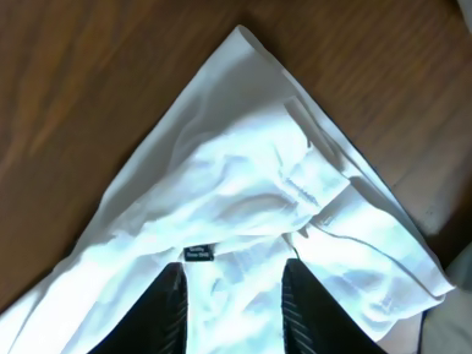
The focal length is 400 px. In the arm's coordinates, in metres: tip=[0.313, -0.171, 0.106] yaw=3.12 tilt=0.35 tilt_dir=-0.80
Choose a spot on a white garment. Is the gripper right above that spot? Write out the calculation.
White garment: pixel (247, 194)
Where the gripper would land: (285, 180)
Gap right in the picture: about -0.019 m
Gap up in the picture: about -0.007 m
Picture right, in the arm's axes = (cos(yaw), sin(yaw)) = (cos(3.12), sin(3.12)) = (-1.000, 0.022)
Picture up, in the arm's axes = (-sin(yaw), cos(yaw)) = (-0.022, -1.000)
Move = gap right * picture right + gap up * picture up = -0.019 * (-1.000, 0.022) + (-0.007) * (-0.022, -1.000) = (0.019, 0.007) m
Goal = tip + move = (0.313, -0.171) + (0.019, 0.007) = (0.332, -0.164) m
Distance to move = sqrt(0.019^2 + 0.007^2) = 0.02025 m
Lined up (within 0.02 m)? 0.02025 >= 0.02, so no
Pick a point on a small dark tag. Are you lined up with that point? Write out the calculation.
Small dark tag: pixel (198, 254)
Where the gripper would land: (285, 180)
Gap right in the picture: about -0.048 m
Gap up in the picture: about -0.048 m
Picture right, in the arm's axes = (cos(yaw), sin(yaw)) = (cos(3.12), sin(3.12)) = (-1.000, 0.022)
Picture up, in the arm's axes = (-sin(yaw), cos(yaw)) = (-0.022, -1.000)
Move = gap right * picture right + gap up * picture up = -0.048 * (-1.000, 0.022) + (-0.048) * (-0.022, -1.000) = (0.049, 0.047) m
Goal = tip + move = (0.313, -0.171) + (0.049, 0.047) = (0.362, -0.124) m
Distance to move = sqrt(0.049^2 + 0.047^2) = 0.068 m
Lined up (within 0.02 m)? 0.068 >= 0.02, so no
